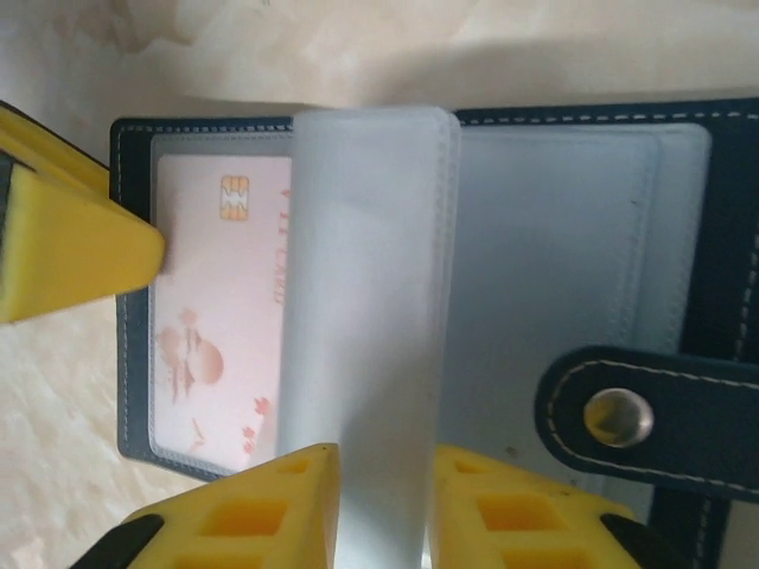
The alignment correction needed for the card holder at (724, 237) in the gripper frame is 5.8 cm right and 4.6 cm up.
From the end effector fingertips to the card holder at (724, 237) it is 7.4 cm.
